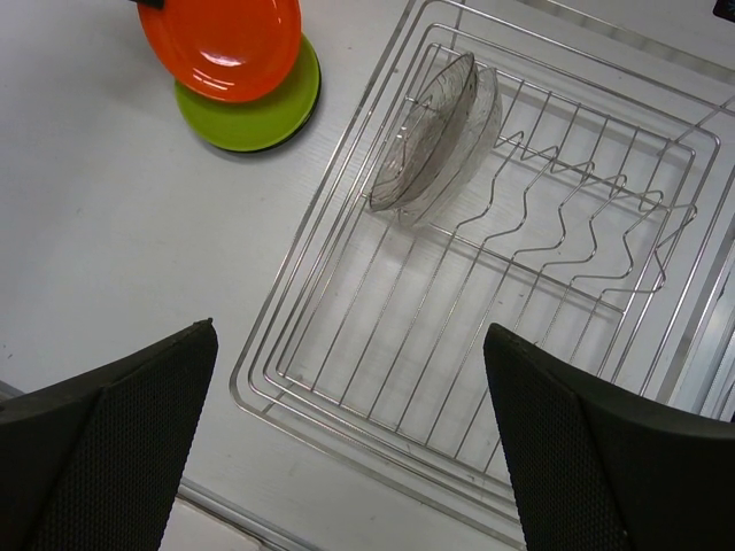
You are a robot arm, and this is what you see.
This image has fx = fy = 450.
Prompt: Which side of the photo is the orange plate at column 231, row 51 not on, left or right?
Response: right

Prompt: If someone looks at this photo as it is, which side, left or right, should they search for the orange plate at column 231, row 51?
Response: left

